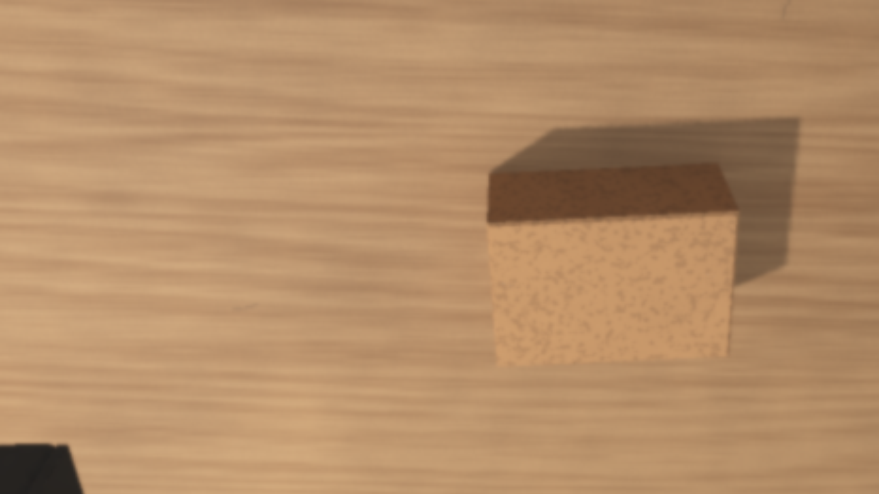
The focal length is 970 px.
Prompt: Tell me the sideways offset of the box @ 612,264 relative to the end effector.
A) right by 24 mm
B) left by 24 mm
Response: A) right by 24 mm

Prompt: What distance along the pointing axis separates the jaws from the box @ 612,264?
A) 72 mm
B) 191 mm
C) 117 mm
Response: C) 117 mm

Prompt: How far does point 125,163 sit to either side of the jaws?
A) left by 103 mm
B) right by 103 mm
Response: A) left by 103 mm

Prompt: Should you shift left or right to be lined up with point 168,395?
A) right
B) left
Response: B) left

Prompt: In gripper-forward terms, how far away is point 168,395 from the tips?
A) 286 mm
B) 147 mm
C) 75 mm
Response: B) 147 mm

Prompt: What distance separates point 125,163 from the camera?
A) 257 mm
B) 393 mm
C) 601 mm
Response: A) 257 mm

